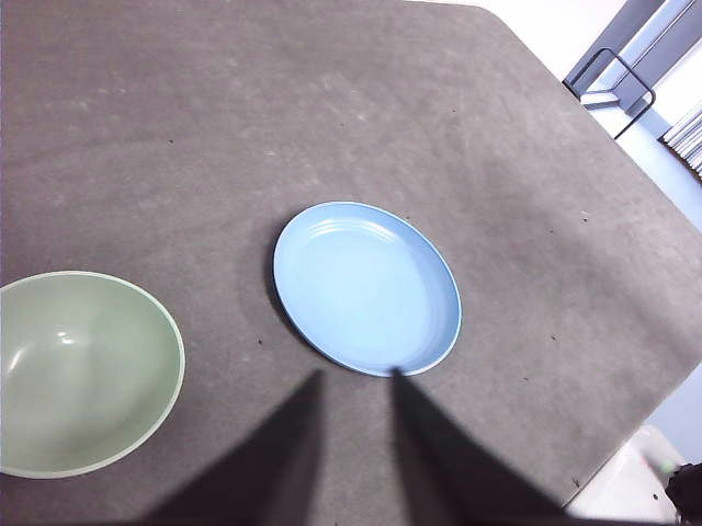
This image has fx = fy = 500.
The plate at (x=365, y=286) — how wide is it in reality (centimeters)?
Approximately 20.0 cm.

How far from the camera would you say the bowl at (x=79, y=372) is (centimeters)?
Approximately 36.4 cm.

Compute the depth of the plate at (x=365, y=286) in camera coordinates. Use centimeters.
Approximately 50.5 cm.

